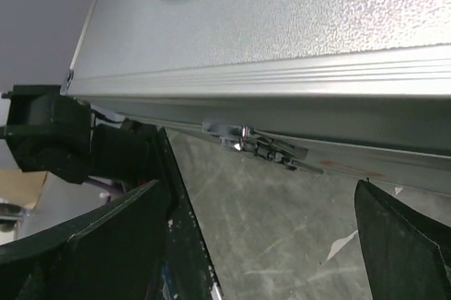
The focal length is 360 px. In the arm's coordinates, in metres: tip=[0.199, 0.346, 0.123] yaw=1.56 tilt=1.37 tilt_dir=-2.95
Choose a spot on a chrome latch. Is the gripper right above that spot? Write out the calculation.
Chrome latch: pixel (238, 137)
Spot straight below the gripper: (390, 226)
Offset right in the image ≈ 0.009 m (as if seen from straight overhead; perspective puts the point's pixel left of the landing spot)
Offset up in the image ≈ 0.014 m
Image right, in the arm's axes = (cos(yaw), sin(yaw)) = (cos(1.56), sin(1.56)) = (0.011, 1.000)
Image up, in the arm's axes = (-sin(yaw), cos(yaw)) = (-1.000, 0.011)
Move = offset right × image right + offset up × image up = 0.009 × (0.011, 1.000) + 0.014 × (-1.000, 0.011) = (-0.014, 0.009) m
Target = tip + move = (0.199, 0.346) + (-0.014, 0.009) = (0.185, 0.355) m
Distance to move = √((-0.014)² + 0.009²) = 0.017 m
Lined up (within 0.02 m)? 0.017 < 0.02, so yes
